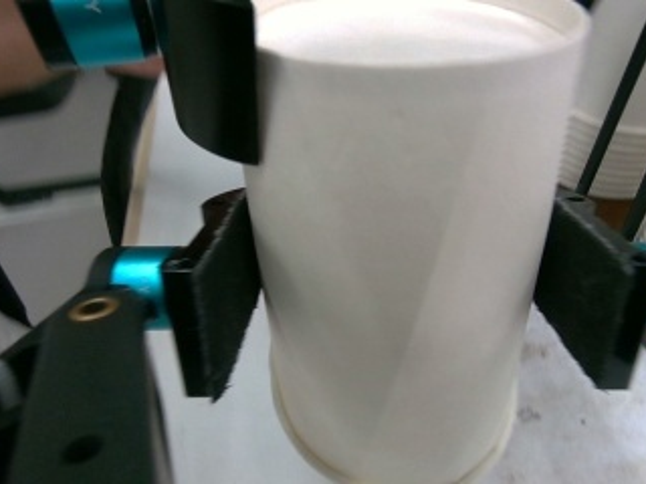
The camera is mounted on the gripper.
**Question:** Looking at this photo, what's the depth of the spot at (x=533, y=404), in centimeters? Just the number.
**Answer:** 17.1

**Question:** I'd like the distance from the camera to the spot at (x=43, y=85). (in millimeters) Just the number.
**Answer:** 311

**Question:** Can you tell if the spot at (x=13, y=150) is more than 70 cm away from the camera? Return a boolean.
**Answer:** True

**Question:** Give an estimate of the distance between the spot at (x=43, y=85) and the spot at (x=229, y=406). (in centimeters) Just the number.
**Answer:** 26.2

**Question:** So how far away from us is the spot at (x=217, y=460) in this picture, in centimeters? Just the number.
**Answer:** 17.0

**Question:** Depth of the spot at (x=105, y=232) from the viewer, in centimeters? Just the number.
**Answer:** 128.7

